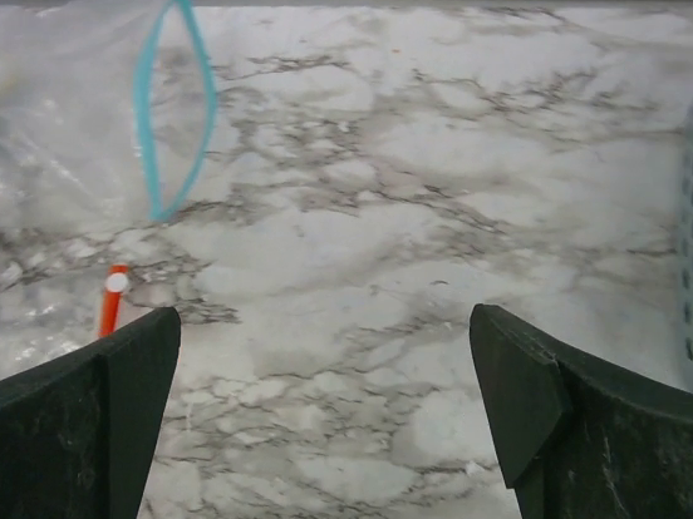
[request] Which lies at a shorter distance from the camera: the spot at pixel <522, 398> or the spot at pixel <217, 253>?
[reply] The spot at pixel <522, 398>.
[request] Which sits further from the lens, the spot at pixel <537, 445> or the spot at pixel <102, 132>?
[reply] The spot at pixel <102, 132>.
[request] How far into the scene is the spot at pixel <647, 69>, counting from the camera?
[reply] About 394 millimeters.
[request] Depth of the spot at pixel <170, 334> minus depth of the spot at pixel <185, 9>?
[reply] About -282 millimeters.
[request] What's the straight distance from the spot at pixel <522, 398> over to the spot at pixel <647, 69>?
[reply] About 397 millimeters.
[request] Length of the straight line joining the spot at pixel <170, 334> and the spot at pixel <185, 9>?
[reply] About 380 millimeters.
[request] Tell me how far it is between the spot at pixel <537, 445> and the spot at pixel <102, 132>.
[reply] About 487 millimeters.
